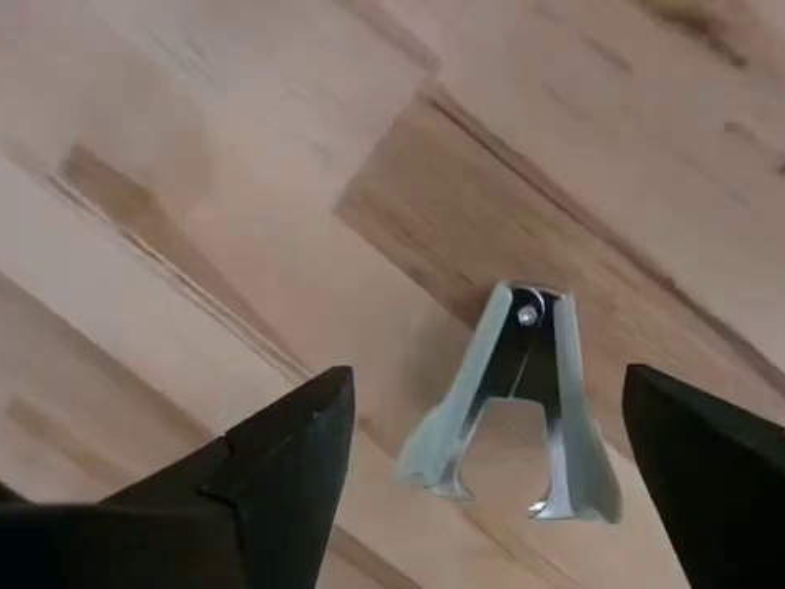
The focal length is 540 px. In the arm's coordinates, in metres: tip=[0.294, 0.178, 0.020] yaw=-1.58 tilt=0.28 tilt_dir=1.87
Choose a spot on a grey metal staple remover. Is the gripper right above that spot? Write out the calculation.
Grey metal staple remover: pixel (529, 364)
Spot straight below the gripper: (500, 360)
Offset right in the image ≈ 0.007 m
Offset up in the image ≈ -0.001 m
Image right, in the arm's axes = (cos(yaw), sin(yaw)) = (cos(-1.58), sin(-1.58)) = (-0.009, -1.000)
Image up, in the arm's axes = (-sin(yaw), cos(yaw)) = (1.000, -0.009)
Move = offset right · image right + offset up · image up = 0.007 · (-0.009, -1.000) + (-0.001) · (1.000, -0.009) = (-0.001, -0.007) m
New position = tip + move = (0.294, 0.178) + (-0.001, -0.007) = (0.293, 0.171) m
Length of the move = √((-0.001)² + (-0.007)²) = 0.007 m
Lined up (within 0.02 m)? 0.007 < 0.02, so yes
